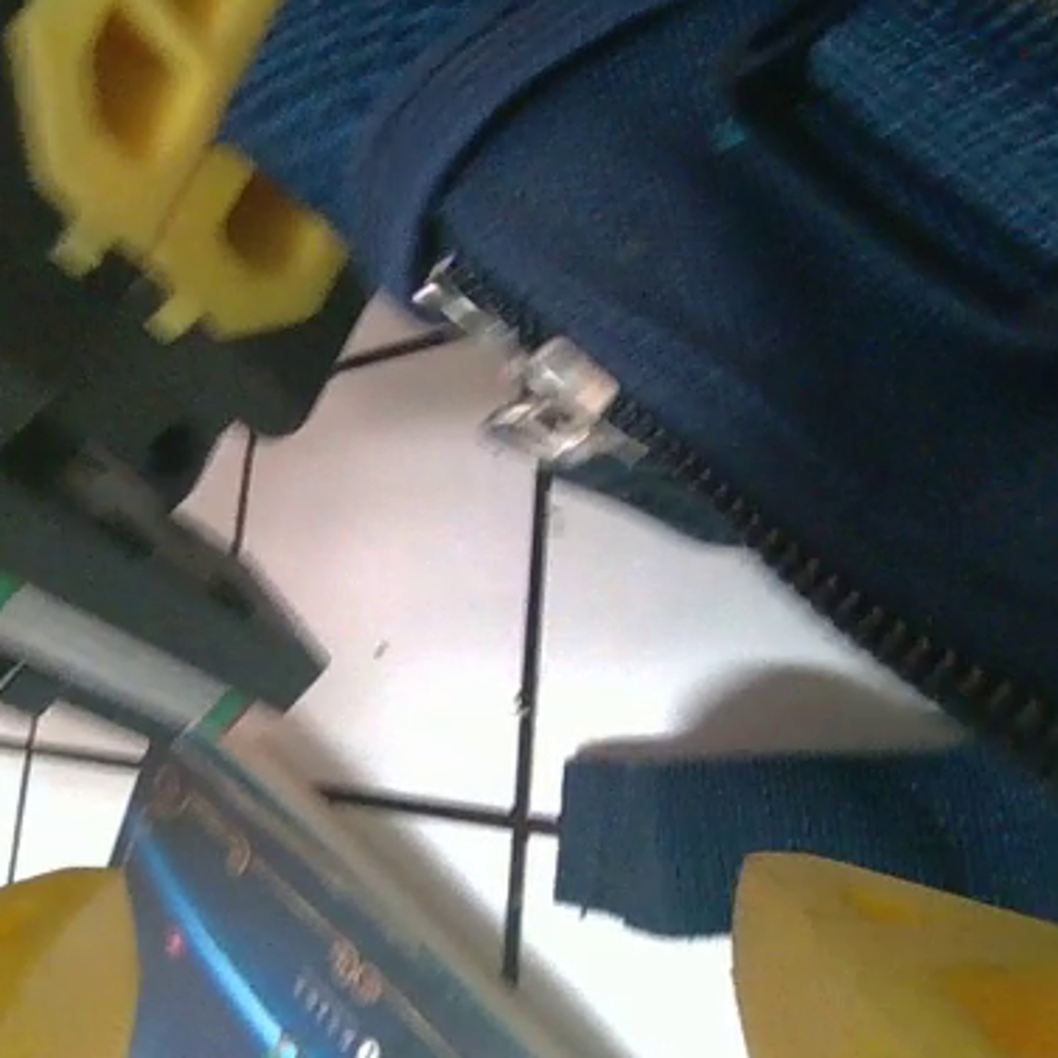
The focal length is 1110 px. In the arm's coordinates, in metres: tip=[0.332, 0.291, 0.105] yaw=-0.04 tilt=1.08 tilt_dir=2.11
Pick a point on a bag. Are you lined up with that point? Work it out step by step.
Bag: at (860, 164)
Spot straight below the gripper: (906, 922)
Offset right in the image ≈ 0.047 m (measured in the arm's xy plane; from this camera angle, the point appears left of the landing spot)
Offset up in the image ≈ 0.049 m
Image right, in the arm's axes = (cos(yaw), sin(yaw)) = (cos(-0.04), sin(-0.04)) = (0.999, -0.040)
Image up, in the arm's axes = (-sin(yaw), cos(yaw)) = (0.040, 0.999)
Move = offset right · image right + offset up · image up = 0.047 · (0.999, -0.040) + 0.049 · (0.040, 0.999) = (0.049, 0.047) m
Target = tip + move = (0.332, 0.291) + (0.049, 0.047) = (0.381, 0.338) m
Distance to move = √(0.049² + 0.047²) = 0.068 m
Lined up (within 0.02 m)? 0.068 ≥ 0.02, so no
